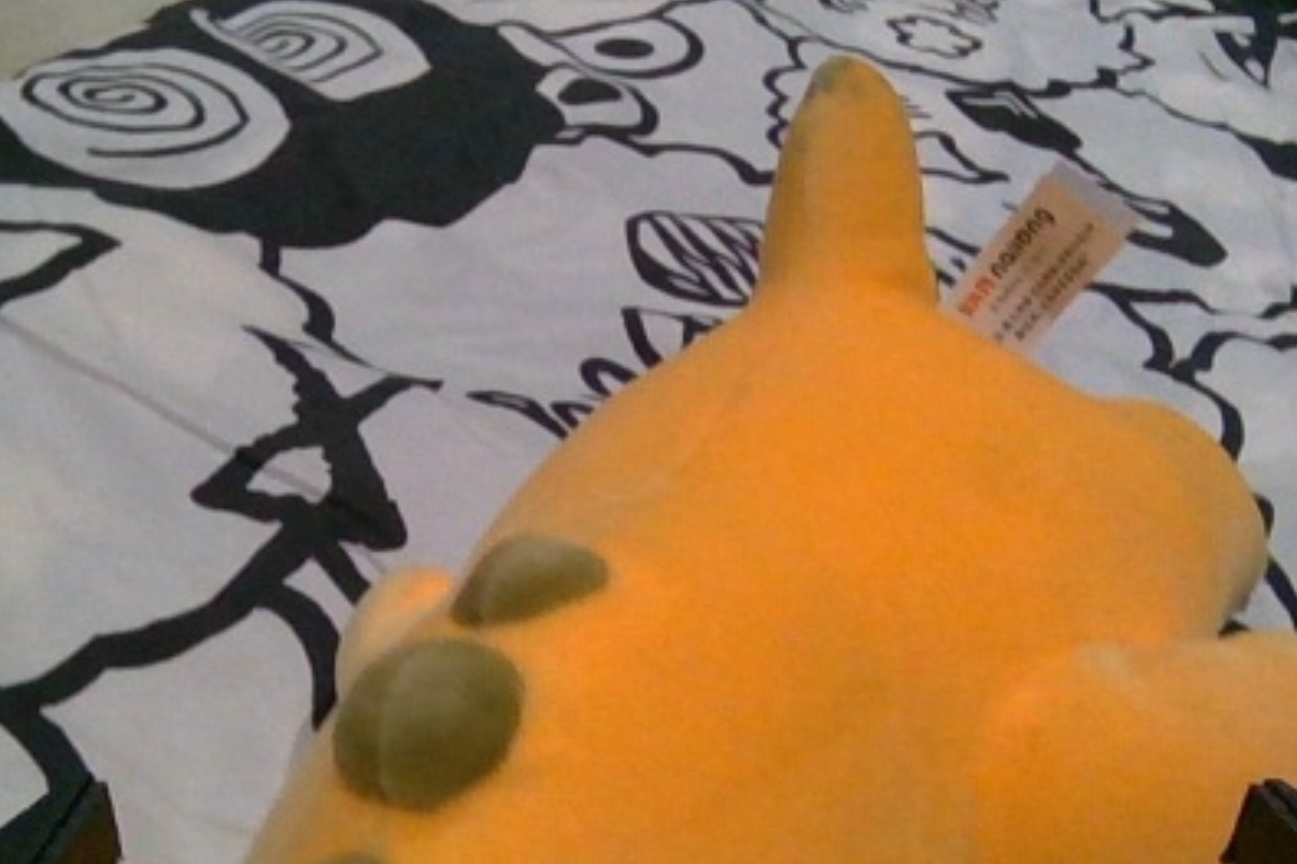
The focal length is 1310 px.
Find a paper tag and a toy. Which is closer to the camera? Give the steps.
Paper tag: at (1045, 251), depth ~ 26.0 cm
Toy: at (815, 681), depth ~ 16.3 cm
Compare the depths: 16.3 < 26.0
Closer: toy
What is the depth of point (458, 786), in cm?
14.0
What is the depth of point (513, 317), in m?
0.462
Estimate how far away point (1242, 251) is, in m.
0.640
